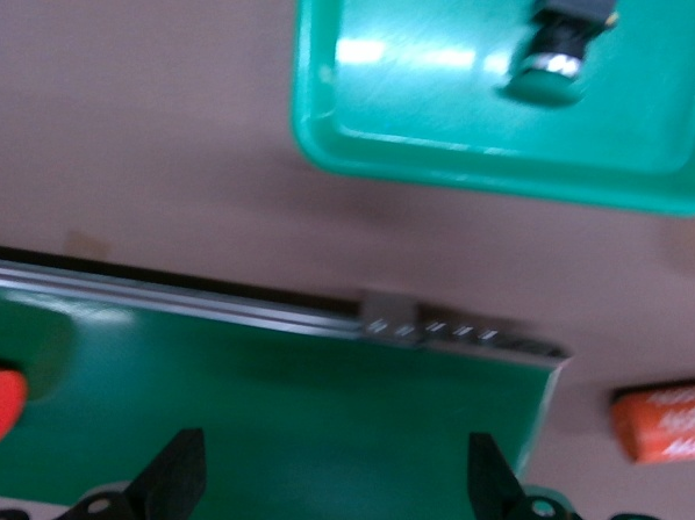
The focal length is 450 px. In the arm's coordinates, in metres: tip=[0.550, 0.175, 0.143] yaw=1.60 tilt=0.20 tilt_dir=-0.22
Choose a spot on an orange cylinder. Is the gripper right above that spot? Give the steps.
Orange cylinder: pixel (679, 421)
Where the gripper would land: (355, 348)
Gap right in the image ≈ 0.212 m
Gap up in the image ≈ -0.076 m
Image right, in the arm's axes = (cos(yaw), sin(yaw)) = (cos(1.60), sin(1.60)) = (-0.029, 1.000)
Image up, in the arm's axes = (-sin(yaw), cos(yaw)) = (-1.000, -0.029)
Move = gap right × image right + gap up × image up = 0.212 × (-0.029, 1.000) + (-0.076) × (-1.000, -0.029) = (0.070, 0.214) m
Goal = tip + move = (0.550, 0.175) + (0.070, 0.214) = (0.620, 0.389) m
Distance to move = √(0.070² + 0.214²) = 0.225 m
Lined up (within 0.02 m)? 0.225 ≥ 0.02, so no
